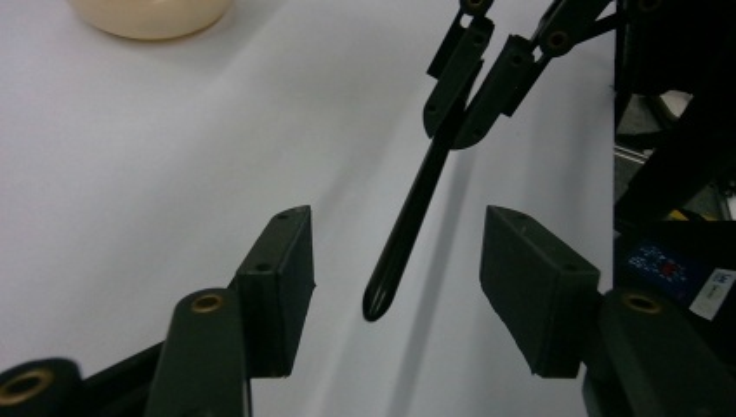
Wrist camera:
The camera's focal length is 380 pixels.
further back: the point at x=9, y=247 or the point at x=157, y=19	The point at x=157, y=19
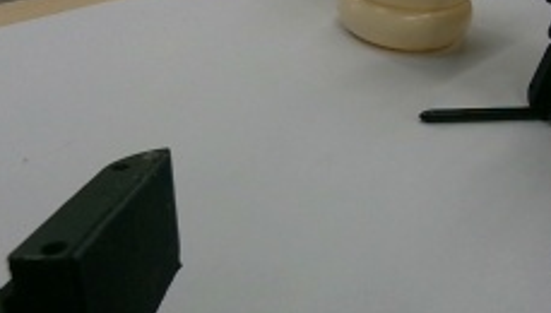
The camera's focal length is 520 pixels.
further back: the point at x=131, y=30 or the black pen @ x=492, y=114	The point at x=131, y=30
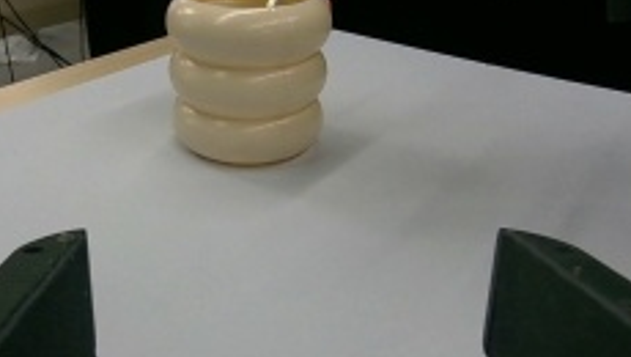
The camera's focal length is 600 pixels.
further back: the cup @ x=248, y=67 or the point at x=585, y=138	The point at x=585, y=138
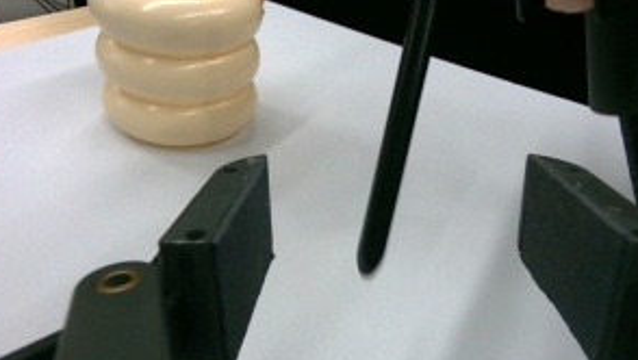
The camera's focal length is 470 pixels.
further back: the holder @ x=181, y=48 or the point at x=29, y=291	The holder @ x=181, y=48
